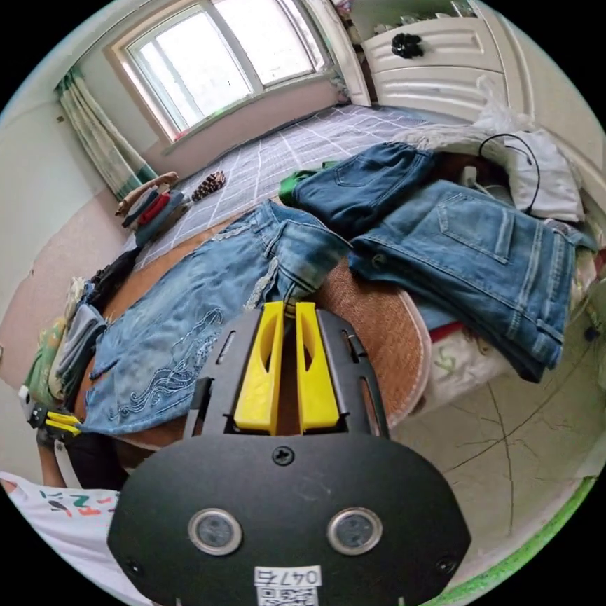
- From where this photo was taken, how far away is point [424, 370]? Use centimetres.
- About 27.0 cm.
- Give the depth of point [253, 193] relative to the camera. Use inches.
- About 39.2 in.
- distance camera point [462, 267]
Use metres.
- About 0.323 m.
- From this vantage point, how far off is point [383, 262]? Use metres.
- About 0.408 m.
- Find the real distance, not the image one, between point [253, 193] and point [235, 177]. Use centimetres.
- About 62.6 cm.
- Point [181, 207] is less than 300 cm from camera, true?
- Yes.
